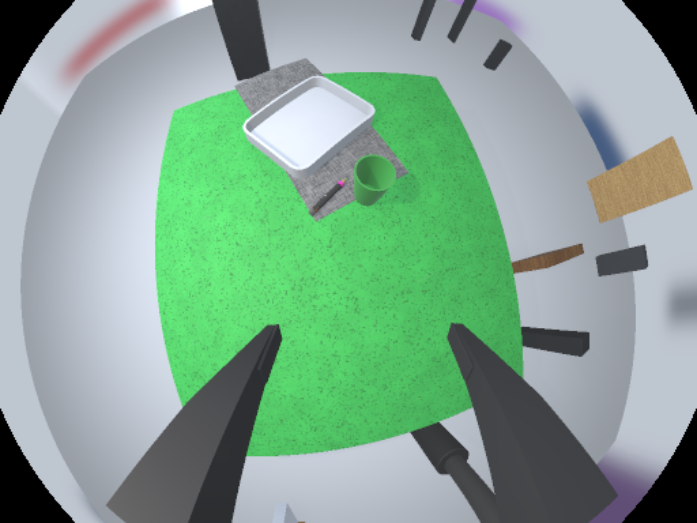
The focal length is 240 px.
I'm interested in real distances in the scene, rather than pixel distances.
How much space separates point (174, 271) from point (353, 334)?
15.63 inches

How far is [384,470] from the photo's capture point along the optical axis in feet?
3.635

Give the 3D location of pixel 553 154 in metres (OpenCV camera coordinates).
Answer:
(2.213, -1.154, 1.664)

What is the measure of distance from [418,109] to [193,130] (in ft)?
1.977

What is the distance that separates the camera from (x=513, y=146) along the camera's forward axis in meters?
1.581

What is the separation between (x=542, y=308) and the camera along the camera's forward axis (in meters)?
1.376

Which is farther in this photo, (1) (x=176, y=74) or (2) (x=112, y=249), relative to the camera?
(1) (x=176, y=74)

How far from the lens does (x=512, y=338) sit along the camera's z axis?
455 mm

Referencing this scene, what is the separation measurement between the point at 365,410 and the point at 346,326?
7.20 inches

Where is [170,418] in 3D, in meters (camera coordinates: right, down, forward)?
(-1.211, 1.072, 1.018)

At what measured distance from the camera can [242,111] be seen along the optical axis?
47.6 cm

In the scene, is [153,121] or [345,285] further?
[153,121]

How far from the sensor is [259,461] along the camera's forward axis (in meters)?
1.047

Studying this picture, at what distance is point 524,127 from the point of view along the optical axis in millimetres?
1660

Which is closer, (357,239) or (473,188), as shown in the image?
(357,239)

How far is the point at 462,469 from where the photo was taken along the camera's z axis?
0.323m

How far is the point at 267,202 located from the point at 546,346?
5.308ft
